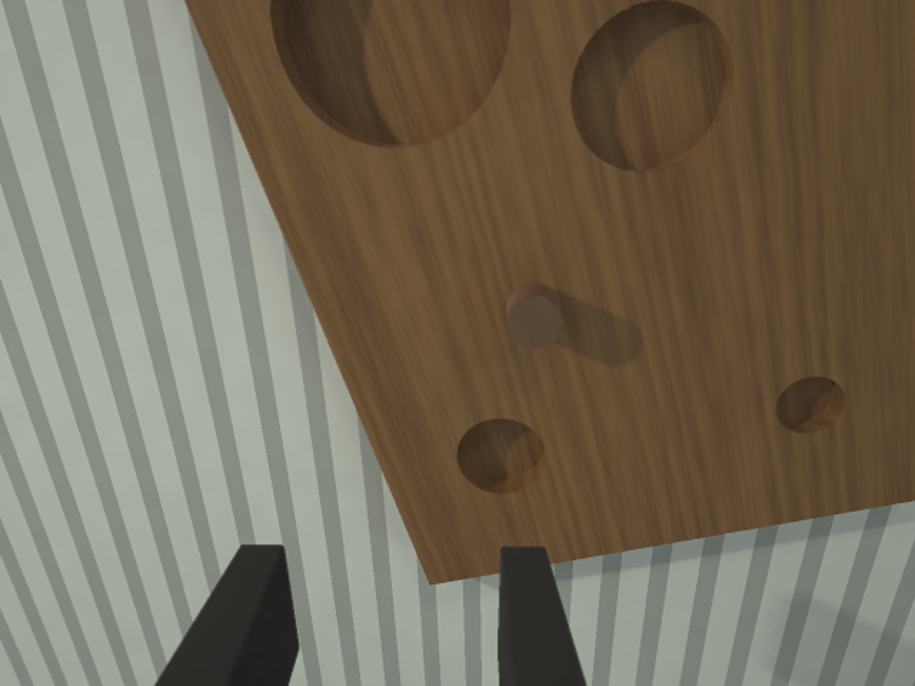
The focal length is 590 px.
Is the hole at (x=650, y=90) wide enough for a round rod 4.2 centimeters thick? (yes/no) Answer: no
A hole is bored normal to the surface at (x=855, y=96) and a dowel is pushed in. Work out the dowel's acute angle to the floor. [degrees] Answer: 90 deg
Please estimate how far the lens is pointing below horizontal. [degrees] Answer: 67 deg
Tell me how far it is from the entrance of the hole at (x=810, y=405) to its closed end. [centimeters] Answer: 0.5 centimeters
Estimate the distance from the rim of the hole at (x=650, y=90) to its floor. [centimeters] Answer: 0.4 centimeters
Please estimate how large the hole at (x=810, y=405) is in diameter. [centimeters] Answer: 1.2 centimeters
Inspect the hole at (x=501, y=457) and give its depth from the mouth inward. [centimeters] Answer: 0.6 centimeters
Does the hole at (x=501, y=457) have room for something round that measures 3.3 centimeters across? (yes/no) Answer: no
